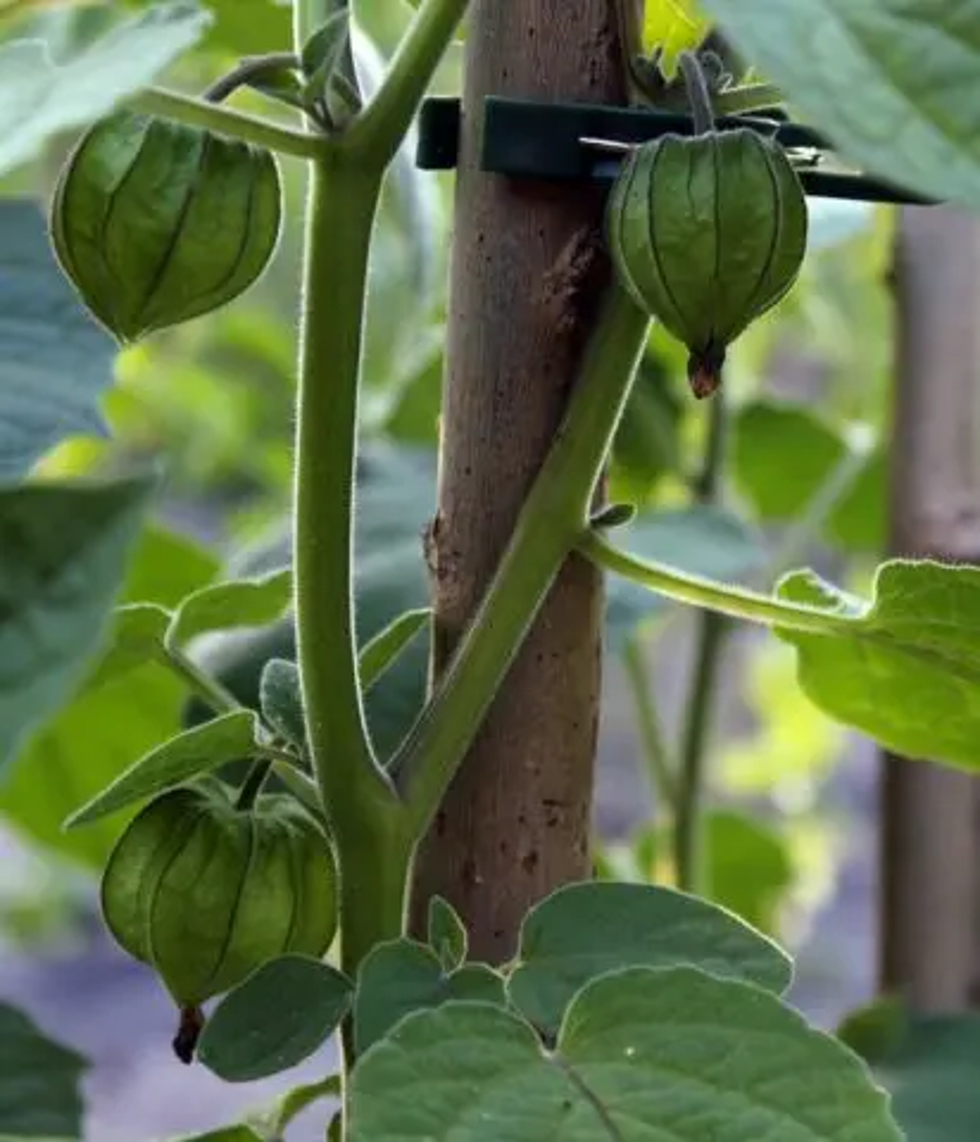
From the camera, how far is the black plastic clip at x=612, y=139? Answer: 49.2 cm.
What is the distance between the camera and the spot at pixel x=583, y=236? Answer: 50.3 cm.
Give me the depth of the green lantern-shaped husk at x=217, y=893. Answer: 48.9 cm.
